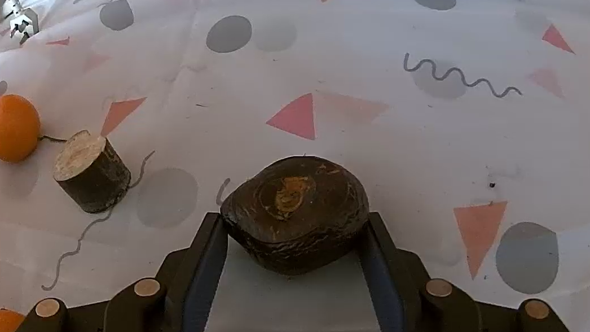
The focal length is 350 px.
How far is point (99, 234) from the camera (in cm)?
13.3
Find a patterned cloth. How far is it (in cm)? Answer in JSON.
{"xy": [529, 99], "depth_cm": 15.3}
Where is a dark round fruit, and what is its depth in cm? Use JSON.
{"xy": [297, 217], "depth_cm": 10.3}
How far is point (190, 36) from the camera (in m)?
0.220
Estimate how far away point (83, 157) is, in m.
0.135
